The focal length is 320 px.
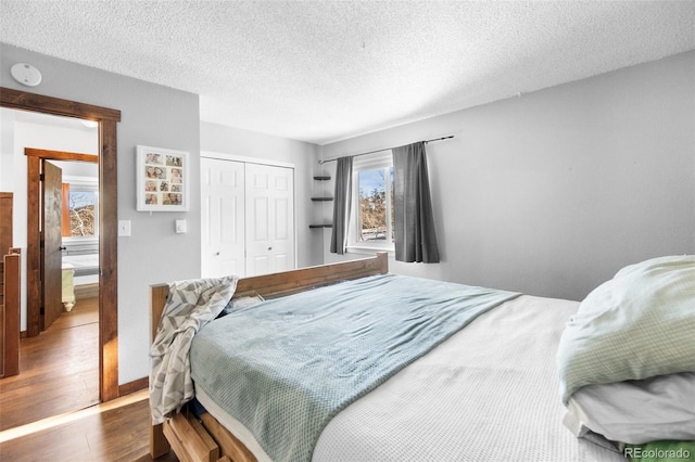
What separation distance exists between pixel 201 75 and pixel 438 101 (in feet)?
6.67

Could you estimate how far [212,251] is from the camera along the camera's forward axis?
140 inches

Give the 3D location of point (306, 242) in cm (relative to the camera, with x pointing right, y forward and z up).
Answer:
(-58, 451, -16)

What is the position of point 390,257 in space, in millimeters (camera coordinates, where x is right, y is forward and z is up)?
(517, 3834, -320)

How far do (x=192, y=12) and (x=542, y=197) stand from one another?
2.84 meters

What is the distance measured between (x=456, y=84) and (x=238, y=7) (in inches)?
68.4

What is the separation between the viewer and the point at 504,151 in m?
2.92

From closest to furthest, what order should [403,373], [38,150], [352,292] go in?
[403,373] < [352,292] < [38,150]

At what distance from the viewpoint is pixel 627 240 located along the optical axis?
236 cm

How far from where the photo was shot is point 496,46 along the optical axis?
2.04m

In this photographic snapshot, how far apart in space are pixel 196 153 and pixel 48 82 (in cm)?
100

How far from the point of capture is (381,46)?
202 cm

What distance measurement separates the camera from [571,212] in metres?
2.59

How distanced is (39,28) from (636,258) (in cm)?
417

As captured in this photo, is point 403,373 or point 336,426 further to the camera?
point 403,373

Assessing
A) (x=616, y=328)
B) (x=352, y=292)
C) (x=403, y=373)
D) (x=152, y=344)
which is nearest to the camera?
(x=616, y=328)

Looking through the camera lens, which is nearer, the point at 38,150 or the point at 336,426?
the point at 336,426

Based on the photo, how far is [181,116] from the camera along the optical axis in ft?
8.97

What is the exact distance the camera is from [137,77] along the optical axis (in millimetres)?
2473

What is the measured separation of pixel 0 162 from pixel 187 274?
2489 millimetres

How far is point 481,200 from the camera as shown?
3072 mm

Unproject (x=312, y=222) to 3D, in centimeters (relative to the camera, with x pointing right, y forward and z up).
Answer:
(-51, 457, 12)

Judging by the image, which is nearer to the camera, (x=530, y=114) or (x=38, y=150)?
(x=530, y=114)
